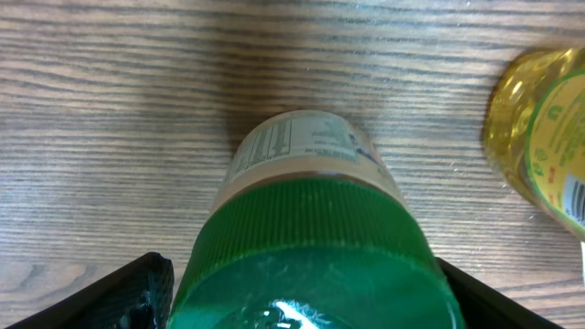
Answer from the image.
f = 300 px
**How should the jaws travel relative to themselves to get to the small bottle at 535,122?**
8.6cm to the right, 4.0cm up and 2.9cm forward to reach the small bottle at 535,122.

